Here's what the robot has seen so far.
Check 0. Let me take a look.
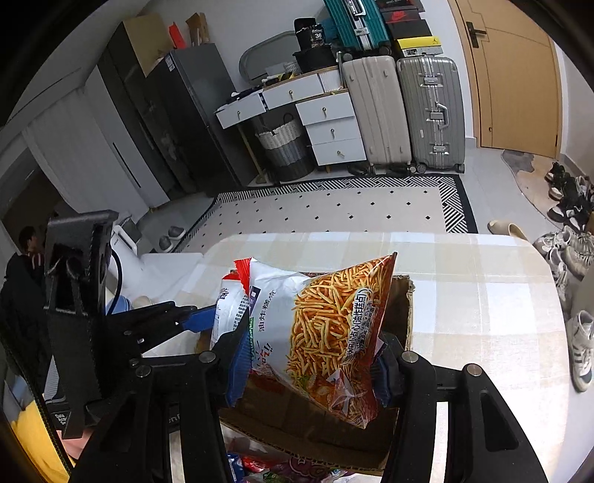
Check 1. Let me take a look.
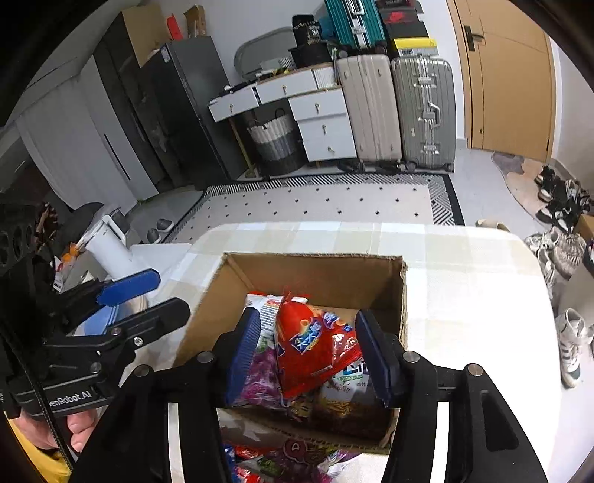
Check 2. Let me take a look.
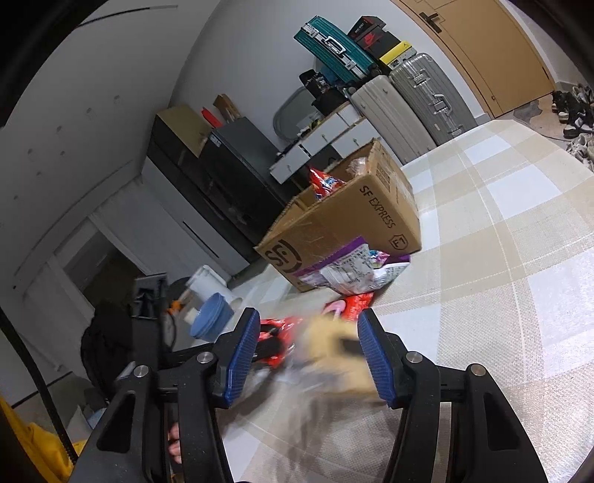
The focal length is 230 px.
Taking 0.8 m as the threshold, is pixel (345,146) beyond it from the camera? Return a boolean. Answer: True
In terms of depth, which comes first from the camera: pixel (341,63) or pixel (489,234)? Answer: Comparing pixel (341,63) and pixel (489,234), the smaller distance from the camera belongs to pixel (489,234).
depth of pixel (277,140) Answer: The camera is separated from pixel (277,140) by 2.365 m.
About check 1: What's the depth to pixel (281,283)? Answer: Pixel (281,283) is at a depth of 0.273 m.
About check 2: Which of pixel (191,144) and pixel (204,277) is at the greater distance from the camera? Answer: Between pixel (191,144) and pixel (204,277), the object deeper in the scene is pixel (191,144).
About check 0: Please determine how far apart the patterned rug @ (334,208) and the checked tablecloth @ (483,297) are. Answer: The direct distance between the patterned rug @ (334,208) and the checked tablecloth @ (483,297) works out to 1.257 m.
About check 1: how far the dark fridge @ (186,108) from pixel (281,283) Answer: The distance of the dark fridge @ (186,108) from pixel (281,283) is about 2.083 m.
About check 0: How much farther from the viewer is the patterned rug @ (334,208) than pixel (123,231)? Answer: Relative to the camera, the patterned rug @ (334,208) is deeper than pixel (123,231) by 0.602 m.
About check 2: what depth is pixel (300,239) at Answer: The camera sees pixel (300,239) at a depth of 0.296 m.
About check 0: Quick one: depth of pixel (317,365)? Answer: The camera depth at pixel (317,365) is 0.089 m.
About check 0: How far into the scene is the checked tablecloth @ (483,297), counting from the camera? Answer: The distance from the camera to the checked tablecloth @ (483,297) comes out to 0.249 m.
